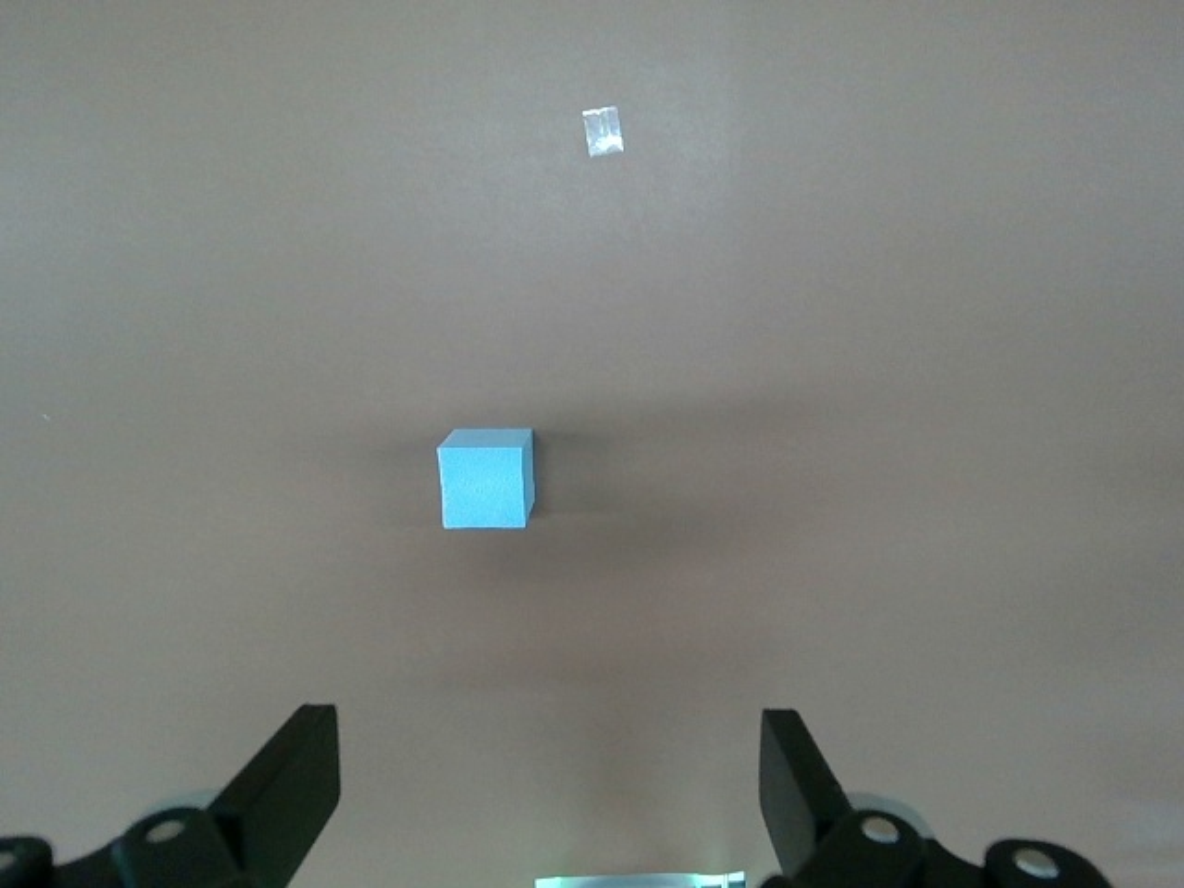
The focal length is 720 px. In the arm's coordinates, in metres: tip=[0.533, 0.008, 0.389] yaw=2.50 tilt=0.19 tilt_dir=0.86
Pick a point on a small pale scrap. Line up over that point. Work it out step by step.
Small pale scrap: at (602, 121)
Going straight down, the gripper lands at: (590, 388)
Error right in the picture ≈ 0.011 m
Error up in the picture ≈ 0.187 m
Picture right, in the arm's axes = (cos(yaw), sin(yaw)) = (cos(2.50), sin(2.50)) = (-0.801, 0.598)
Picture up, in the arm's axes = (-sin(yaw), cos(yaw)) = (-0.598, -0.801)
Move = error right * picture right + error up * picture up = 0.011 * (-0.801, 0.598) + 0.187 * (-0.598, -0.801) = (-0.121, -0.143) m
New position = tip + move = (0.533, 0.008) + (-0.121, -0.143) = (0.412, -0.135) m
Distance to move = sqrt((-0.121)^2 + (-0.143)^2) = 0.187 m
Lined up to begin with (within 0.02 m)? 0.187 >= 0.02, so no
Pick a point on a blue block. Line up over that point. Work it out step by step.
Blue block: at (487, 463)
Going straight down, the gripper lands at: (590, 388)
Error right in the picture ≈ -0.073 m
Error up in the picture ≈ -0.044 m
Picture right, in the arm's axes = (cos(yaw), sin(yaw)) = (cos(2.50), sin(2.50)) = (-0.801, 0.598)
Picture up, in the arm's axes = (-sin(yaw), cos(yaw)) = (-0.598, -0.801)
Move = error right * picture right + error up * picture up = -0.073 * (-0.801, 0.598) + (-0.044) * (-0.598, -0.801) = (0.085, -0.008) m
New position = tip + move = (0.533, 0.008) + (0.085, -0.008) = (0.618, 0.000) m
Distance to move = sqrt(0.085^2 + (-0.008)^2) = 0.085 m
Lined up to begin with (within 0.02 m)? 0.085 >= 0.02, so no
